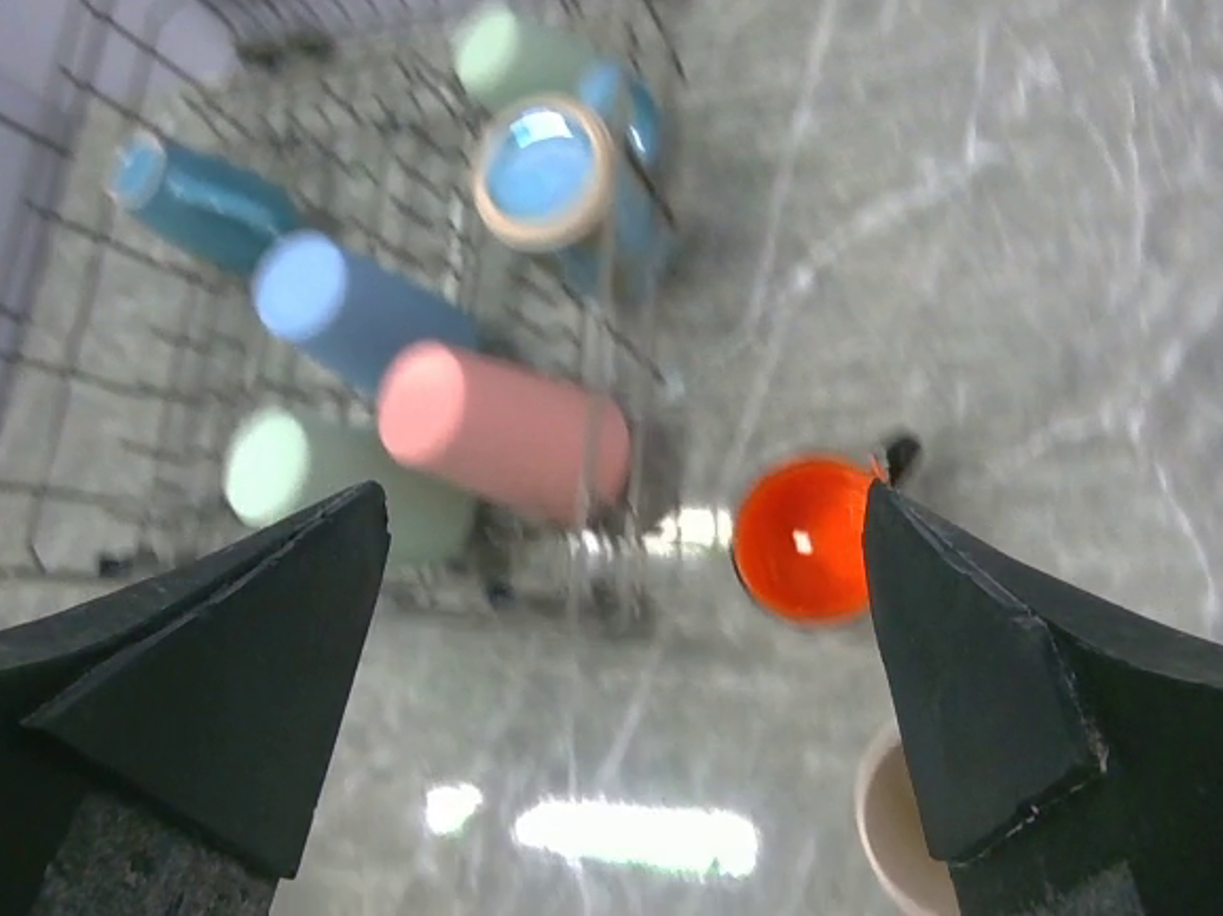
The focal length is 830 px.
I'm about to grab the blue mug at column 221, row 212. How wide is it (meters)?

0.071

Say the depth of the beige cup at column 917, row 883. Answer in meters.

0.351

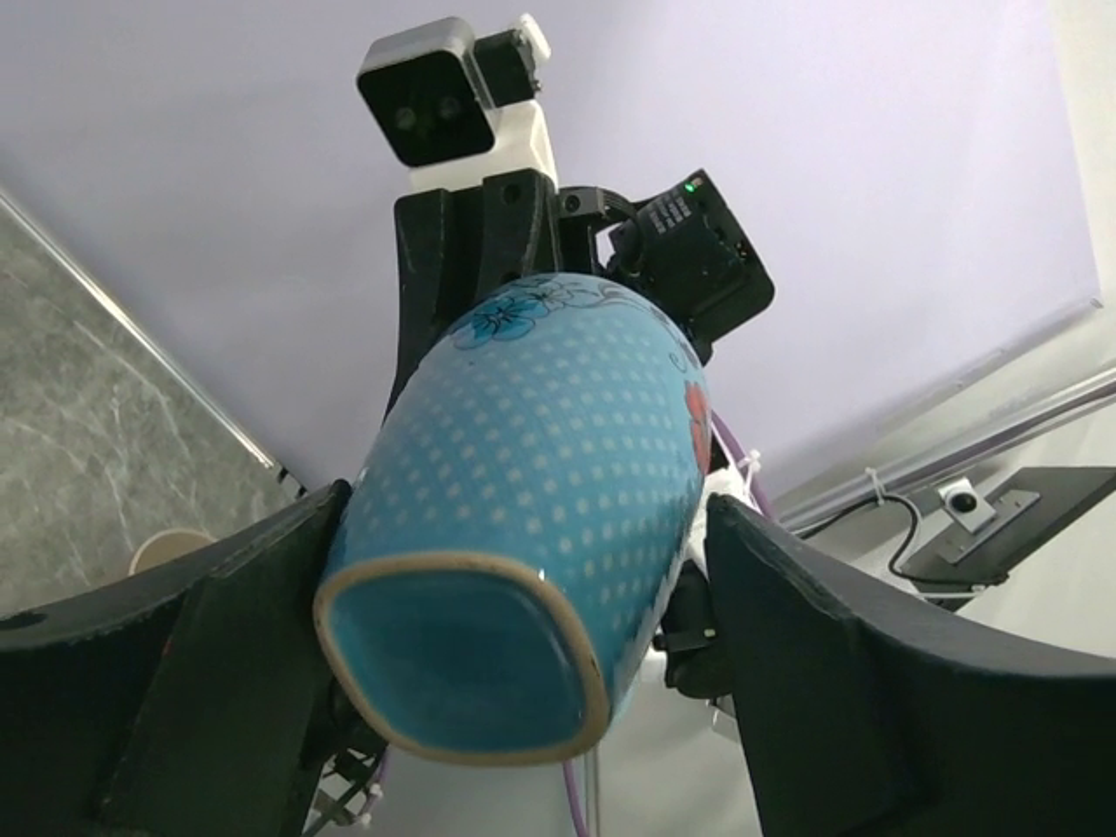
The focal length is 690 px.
Say the depth of the blue mug at column 501, row 571. Answer in meters.

0.108

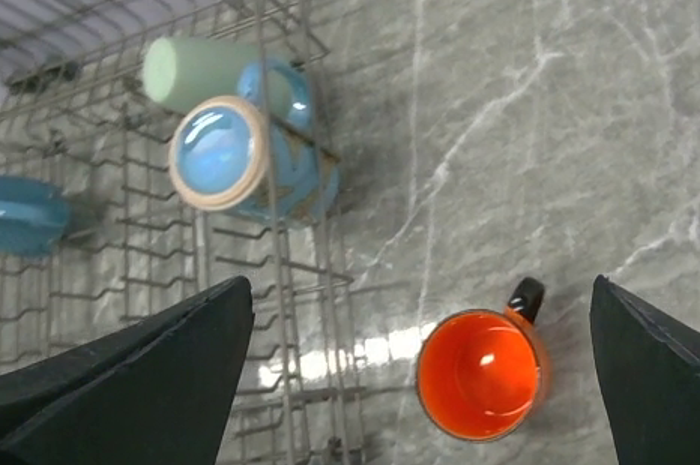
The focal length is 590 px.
Say the depth of the orange mug at column 481, row 363. Answer in meters.

0.478

